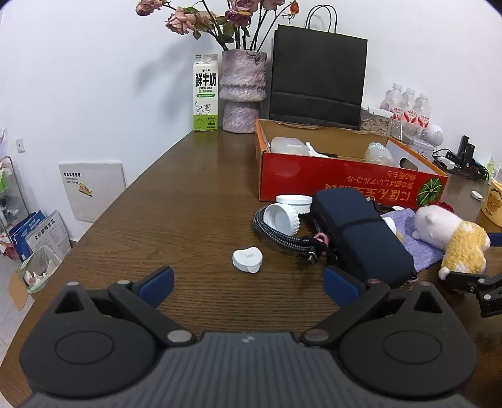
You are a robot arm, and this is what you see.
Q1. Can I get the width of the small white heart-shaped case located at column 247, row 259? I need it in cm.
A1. About 2.9 cm

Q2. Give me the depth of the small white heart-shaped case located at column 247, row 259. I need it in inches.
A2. About 8.5 in

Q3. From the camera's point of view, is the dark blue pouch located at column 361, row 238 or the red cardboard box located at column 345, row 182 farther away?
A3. The red cardboard box

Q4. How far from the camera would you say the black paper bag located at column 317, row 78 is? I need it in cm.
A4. About 54.4 cm

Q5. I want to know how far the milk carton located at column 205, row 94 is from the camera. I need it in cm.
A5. About 60.5 cm

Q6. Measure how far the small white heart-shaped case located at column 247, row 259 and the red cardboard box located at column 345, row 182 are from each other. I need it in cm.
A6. About 18.0 cm

